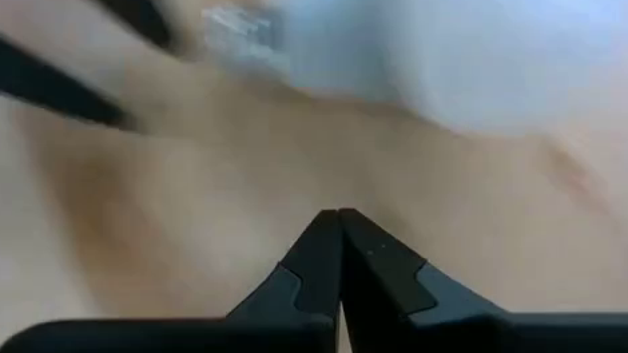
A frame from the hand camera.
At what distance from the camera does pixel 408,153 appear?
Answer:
Around 12.3 cm
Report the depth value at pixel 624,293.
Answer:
Around 10.8 cm
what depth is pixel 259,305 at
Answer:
Around 6.2 cm
